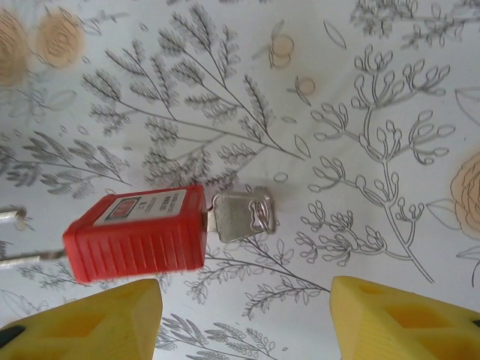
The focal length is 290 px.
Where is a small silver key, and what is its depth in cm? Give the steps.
Pixel: (241, 214)
Opposite edges: (213, 220), (273, 207)
Span in pixels = sqrt((273 - 213)^2 + (220 - 207)^2) = 61 px
Real span: about 3.1 cm
Depth = focal length * real span / span in pixels = 290 * 3.1 / 61 = 14.7 cm
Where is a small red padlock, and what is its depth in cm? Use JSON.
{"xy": [136, 233], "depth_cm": 9.8}
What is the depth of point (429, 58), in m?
0.11
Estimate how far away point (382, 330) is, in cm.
6.1
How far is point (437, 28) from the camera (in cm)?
11.1
